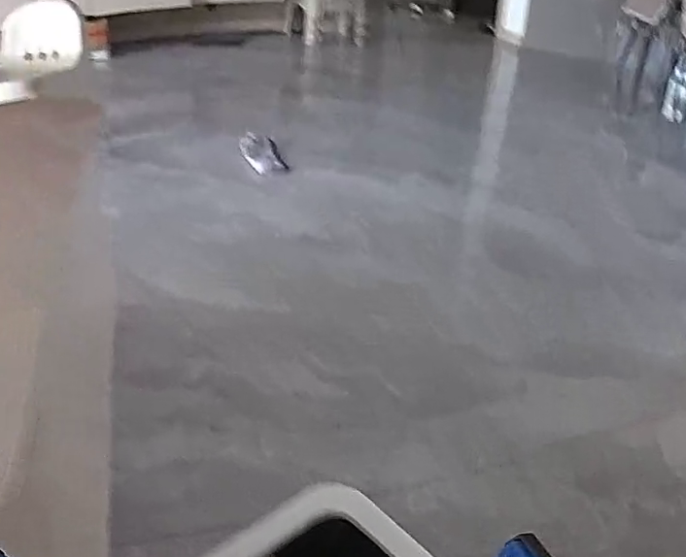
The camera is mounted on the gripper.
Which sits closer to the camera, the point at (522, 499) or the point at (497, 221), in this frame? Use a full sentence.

Comparing the point at (522, 499) with the point at (497, 221), the nearer to the camera is the point at (522, 499).

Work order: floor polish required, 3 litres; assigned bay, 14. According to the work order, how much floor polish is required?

3 litres

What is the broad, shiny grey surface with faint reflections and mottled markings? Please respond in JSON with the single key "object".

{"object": "floor"}

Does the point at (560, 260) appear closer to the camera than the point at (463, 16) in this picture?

yes

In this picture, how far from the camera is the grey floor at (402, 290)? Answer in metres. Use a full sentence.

The camera depth at the grey floor at (402, 290) is 1.11 meters.

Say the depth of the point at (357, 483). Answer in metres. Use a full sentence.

The z-distance from the camera to the point at (357, 483) is 0.73 meters.

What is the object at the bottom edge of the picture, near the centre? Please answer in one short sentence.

It is a pale, rounded frame surrounding a dark interior, though its exact identity is unclear.

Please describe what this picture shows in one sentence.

The picture shows a wide, glossy grey floor in an indoor space, with a small light-and-dark item lying on it, furniture legs and other objects along the far edge, and part of a pale frame in the foreground.

